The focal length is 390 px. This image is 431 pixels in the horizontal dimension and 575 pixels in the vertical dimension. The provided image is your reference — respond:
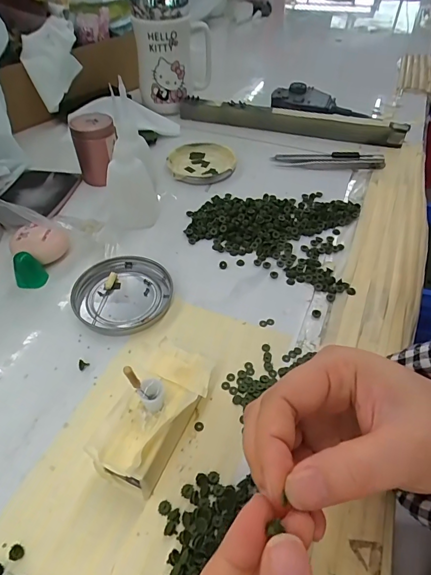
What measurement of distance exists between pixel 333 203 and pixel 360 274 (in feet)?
0.337

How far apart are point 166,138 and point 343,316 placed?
0.341 metres

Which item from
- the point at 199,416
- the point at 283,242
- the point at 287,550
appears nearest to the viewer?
the point at 287,550

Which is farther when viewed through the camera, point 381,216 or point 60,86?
point 60,86

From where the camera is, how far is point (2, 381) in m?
0.271

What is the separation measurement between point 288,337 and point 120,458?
0.489ft

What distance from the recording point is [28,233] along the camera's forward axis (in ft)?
1.124

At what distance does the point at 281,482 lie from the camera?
14.9 centimetres

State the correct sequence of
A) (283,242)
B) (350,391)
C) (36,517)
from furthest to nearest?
(283,242), (36,517), (350,391)

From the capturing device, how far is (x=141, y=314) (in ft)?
1.016

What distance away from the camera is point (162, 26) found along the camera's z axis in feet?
1.564

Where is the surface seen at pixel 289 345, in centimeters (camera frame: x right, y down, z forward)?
(5.5, 4.3, 29.1)

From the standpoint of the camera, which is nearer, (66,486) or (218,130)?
(66,486)

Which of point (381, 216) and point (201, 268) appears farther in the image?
point (381, 216)

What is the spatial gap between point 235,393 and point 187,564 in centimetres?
10.1

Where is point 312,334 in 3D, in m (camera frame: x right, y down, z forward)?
(0.074, 0.036, 0.298)

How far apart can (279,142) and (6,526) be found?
0.477 meters

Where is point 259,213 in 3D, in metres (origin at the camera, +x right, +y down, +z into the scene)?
(0.043, -0.071, 0.375)

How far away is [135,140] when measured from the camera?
0.382 meters

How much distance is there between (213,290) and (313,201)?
0.540 feet

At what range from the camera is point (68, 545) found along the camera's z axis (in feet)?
0.672

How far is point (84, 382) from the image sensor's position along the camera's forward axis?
270mm

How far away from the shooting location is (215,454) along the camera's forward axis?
237mm
